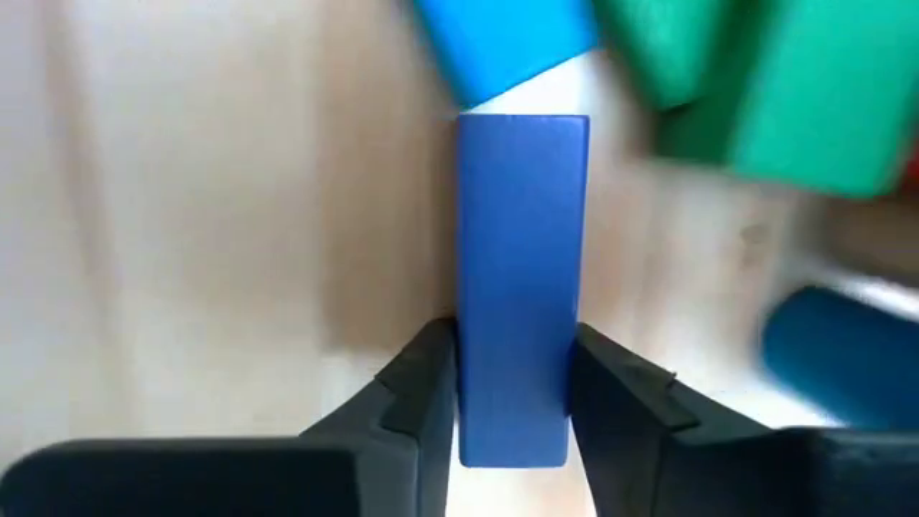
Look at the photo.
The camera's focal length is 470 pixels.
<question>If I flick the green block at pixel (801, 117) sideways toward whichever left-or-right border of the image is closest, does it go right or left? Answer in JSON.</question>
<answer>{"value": "right"}</answer>
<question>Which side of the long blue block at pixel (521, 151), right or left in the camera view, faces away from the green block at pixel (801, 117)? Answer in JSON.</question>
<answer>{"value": "left"}</answer>
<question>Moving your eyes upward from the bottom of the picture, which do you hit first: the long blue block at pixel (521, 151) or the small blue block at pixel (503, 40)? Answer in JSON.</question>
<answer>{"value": "the long blue block"}</answer>
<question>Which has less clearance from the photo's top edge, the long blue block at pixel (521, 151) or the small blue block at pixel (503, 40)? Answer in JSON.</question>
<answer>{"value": "the small blue block"}</answer>
